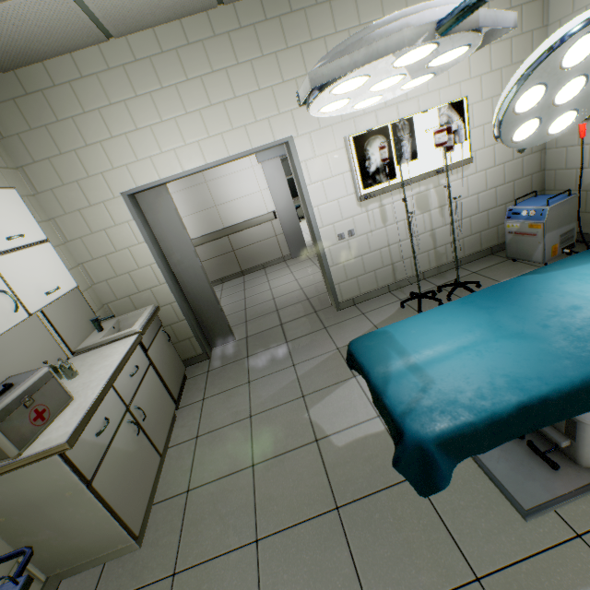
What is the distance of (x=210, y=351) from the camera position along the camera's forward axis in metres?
3.91

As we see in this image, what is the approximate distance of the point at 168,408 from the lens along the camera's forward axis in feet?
9.04

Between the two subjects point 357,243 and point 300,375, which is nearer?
point 300,375

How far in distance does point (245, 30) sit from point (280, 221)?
3.81 meters

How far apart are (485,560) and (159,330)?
309 centimetres

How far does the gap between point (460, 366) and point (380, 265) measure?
8.77 feet

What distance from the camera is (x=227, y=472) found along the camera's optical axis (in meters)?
2.19

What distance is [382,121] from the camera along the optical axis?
3.21 m

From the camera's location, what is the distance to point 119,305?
133 inches

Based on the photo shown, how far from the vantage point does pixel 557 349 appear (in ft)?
3.82

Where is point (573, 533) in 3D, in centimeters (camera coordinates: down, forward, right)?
(108, 134, 126)

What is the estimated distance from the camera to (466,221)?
3.79m

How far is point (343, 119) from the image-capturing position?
3.13 meters

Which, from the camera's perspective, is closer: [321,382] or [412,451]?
[412,451]

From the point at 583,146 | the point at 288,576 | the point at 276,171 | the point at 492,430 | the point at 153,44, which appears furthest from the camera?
the point at 276,171

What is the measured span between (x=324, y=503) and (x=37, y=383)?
181cm

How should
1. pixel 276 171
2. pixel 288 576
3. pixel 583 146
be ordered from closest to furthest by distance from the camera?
pixel 288 576 → pixel 583 146 → pixel 276 171

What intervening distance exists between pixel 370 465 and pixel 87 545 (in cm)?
178

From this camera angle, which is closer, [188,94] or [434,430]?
[434,430]

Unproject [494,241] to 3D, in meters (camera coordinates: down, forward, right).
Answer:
(-0.72, 3.96, 2.68)

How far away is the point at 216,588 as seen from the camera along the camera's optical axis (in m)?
1.56

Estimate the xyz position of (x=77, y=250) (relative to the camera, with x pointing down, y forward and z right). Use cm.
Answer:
(-47, 312, -230)

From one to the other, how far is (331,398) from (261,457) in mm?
727
